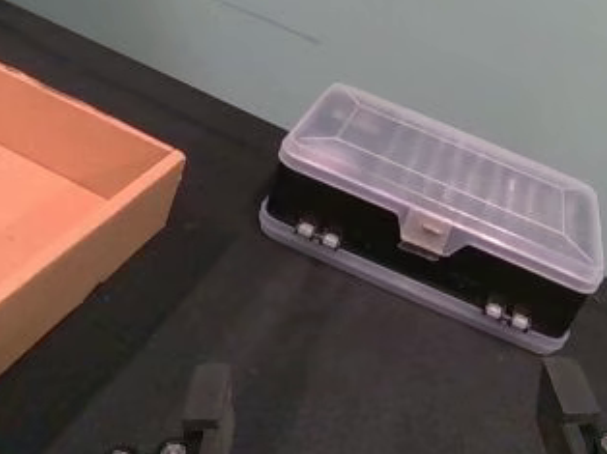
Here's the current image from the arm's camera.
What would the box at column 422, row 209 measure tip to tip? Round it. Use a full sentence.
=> Tip to tip, the box at column 422, row 209 measures about 6 inches.
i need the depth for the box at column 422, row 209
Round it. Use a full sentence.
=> The distance from the camera to the box at column 422, row 209 comes out to 13 inches.
